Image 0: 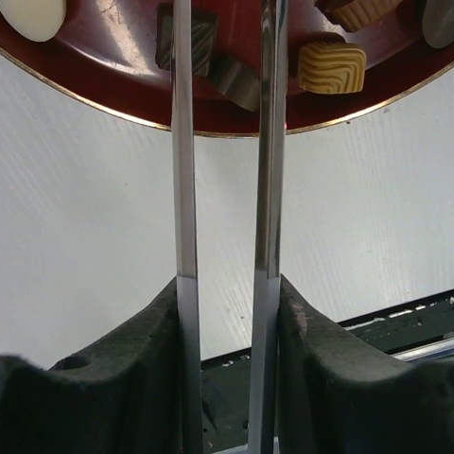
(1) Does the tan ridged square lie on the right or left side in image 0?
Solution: right
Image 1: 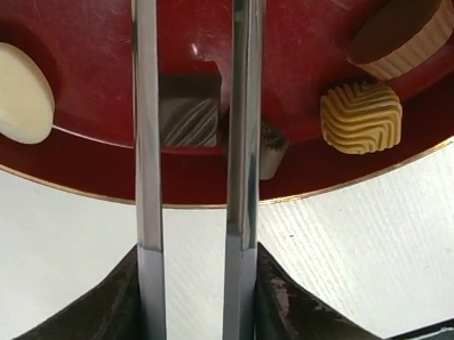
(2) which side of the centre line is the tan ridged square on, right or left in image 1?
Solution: right
